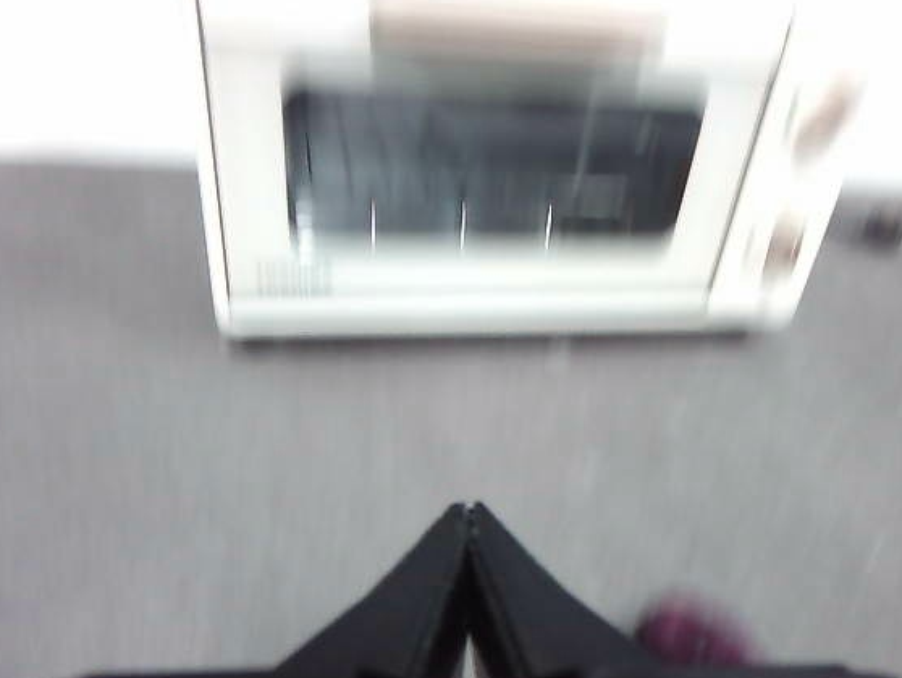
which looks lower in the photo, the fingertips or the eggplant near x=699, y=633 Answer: the eggplant near x=699, y=633
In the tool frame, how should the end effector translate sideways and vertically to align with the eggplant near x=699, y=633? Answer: right: 9.3 cm, down: 13.1 cm
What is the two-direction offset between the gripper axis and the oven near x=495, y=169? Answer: right: 1.4 cm, up: 3.9 cm
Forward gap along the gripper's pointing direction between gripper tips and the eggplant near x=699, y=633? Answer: 14.0 cm
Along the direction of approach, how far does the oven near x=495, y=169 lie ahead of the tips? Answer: 30.5 cm
